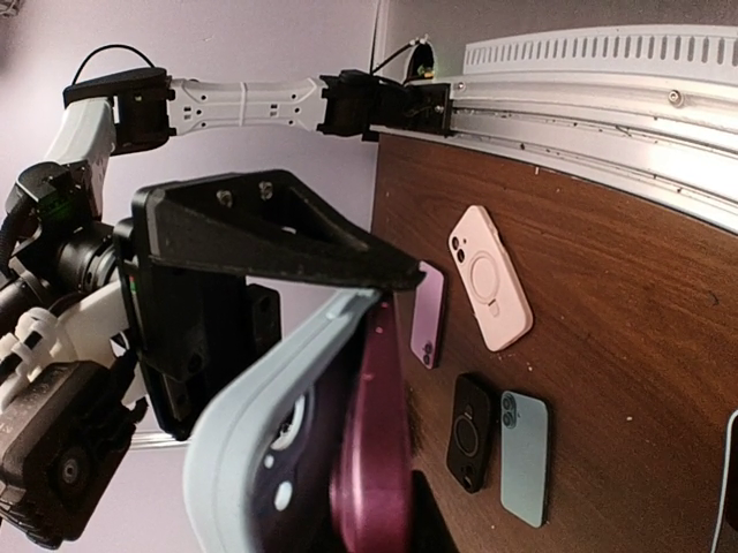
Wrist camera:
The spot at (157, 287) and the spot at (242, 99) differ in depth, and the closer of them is the spot at (157, 287).
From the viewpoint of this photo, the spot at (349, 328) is 95 millimeters away.
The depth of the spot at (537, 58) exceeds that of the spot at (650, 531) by 86 millimeters.
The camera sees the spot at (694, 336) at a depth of 196 millimeters.
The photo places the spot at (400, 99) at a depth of 484 millimeters.
